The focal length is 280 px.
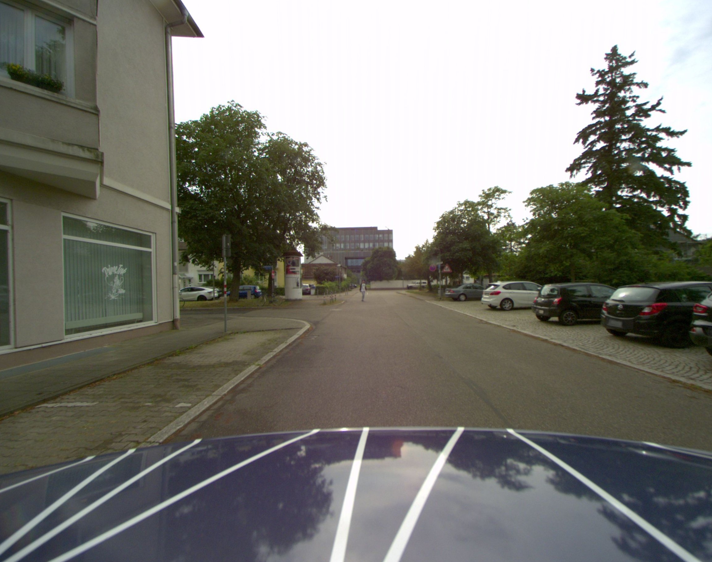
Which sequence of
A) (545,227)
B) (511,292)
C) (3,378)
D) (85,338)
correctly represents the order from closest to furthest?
1. (3,378)
2. (85,338)
3. (511,292)
4. (545,227)

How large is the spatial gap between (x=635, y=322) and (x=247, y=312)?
54.2 ft

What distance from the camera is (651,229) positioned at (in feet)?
104

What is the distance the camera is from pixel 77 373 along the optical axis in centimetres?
526

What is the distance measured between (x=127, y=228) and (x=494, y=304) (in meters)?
15.3

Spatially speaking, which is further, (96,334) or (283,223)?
(283,223)

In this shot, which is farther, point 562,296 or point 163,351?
point 562,296

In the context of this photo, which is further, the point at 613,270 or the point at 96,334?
the point at 613,270

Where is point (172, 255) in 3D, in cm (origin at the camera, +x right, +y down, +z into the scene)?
(-576, -81, 913)

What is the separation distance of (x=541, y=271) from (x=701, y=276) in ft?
35.8

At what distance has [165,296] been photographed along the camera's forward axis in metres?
8.90

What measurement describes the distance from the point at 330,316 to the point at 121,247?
8.53 meters

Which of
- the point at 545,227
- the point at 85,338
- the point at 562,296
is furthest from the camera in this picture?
the point at 545,227

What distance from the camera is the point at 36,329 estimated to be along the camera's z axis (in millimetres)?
5529

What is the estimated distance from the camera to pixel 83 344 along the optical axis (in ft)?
20.9

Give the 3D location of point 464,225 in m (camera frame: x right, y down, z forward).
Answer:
(9.89, -4.99, 25.15)

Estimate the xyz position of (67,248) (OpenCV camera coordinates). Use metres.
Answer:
(-6.38, -0.71, 6.51)

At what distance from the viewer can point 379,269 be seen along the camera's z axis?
66.8 m

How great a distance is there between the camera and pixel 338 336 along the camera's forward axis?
893cm

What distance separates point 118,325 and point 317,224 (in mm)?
22744

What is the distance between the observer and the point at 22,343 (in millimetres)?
5319

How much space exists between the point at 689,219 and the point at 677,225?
2404 mm

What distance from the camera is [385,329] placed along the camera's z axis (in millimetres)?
9780
